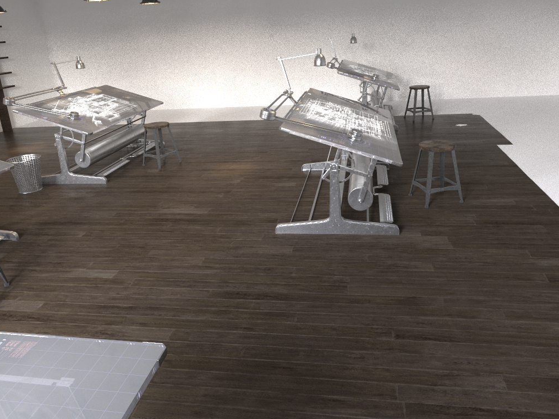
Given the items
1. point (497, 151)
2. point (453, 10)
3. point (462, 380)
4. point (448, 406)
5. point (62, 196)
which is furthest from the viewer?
point (453, 10)

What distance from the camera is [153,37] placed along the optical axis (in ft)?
32.4

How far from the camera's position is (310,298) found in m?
3.04

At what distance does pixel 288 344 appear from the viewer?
263 centimetres

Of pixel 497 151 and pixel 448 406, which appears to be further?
pixel 497 151

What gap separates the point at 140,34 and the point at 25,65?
2365 mm

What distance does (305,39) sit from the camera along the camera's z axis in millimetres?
9415

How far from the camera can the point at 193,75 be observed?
1005 cm

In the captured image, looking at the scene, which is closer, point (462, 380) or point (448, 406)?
point (448, 406)

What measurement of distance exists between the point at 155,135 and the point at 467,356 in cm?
455

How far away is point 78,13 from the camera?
996 centimetres

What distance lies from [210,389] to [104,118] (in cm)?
429

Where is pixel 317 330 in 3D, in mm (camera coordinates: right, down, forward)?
(211, 667, 2726)

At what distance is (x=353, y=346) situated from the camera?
8.47ft

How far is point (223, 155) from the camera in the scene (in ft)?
21.0

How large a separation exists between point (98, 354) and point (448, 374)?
5.45ft

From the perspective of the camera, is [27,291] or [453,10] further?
[453,10]

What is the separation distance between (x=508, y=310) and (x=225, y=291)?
169cm

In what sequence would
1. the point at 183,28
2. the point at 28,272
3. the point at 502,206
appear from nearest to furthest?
the point at 28,272, the point at 502,206, the point at 183,28

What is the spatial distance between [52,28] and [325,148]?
7.27 m

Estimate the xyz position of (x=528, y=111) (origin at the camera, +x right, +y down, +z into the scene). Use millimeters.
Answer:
(4027, -1589, 7819)

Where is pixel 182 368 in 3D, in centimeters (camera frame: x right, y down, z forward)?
(-49, 80, 251)

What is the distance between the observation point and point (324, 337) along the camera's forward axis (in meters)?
2.66
